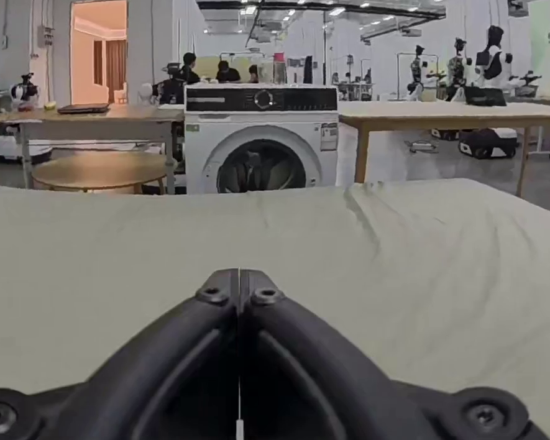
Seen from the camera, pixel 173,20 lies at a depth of 530.3 centimetres.
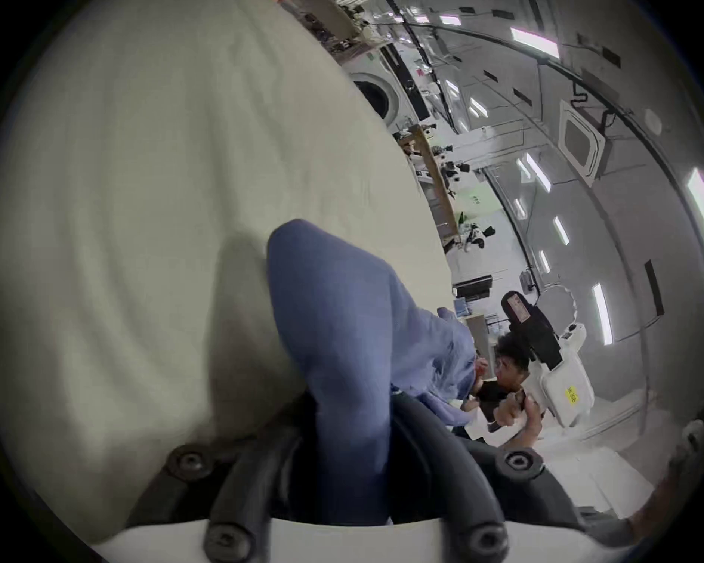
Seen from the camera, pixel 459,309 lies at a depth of 86.9 centimetres.
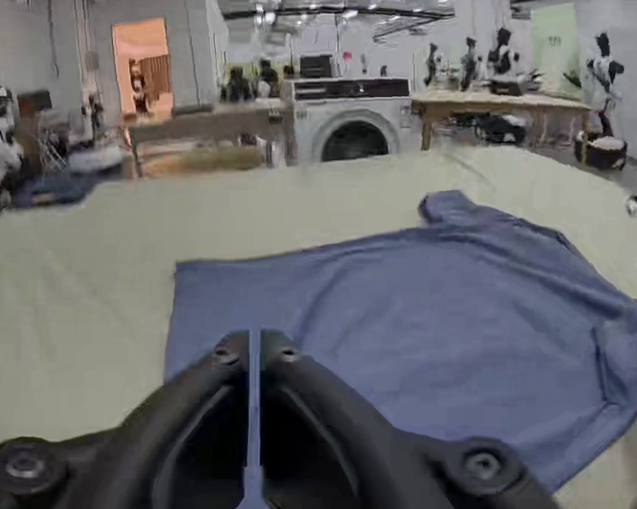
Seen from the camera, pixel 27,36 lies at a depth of 292.4 centimetres.
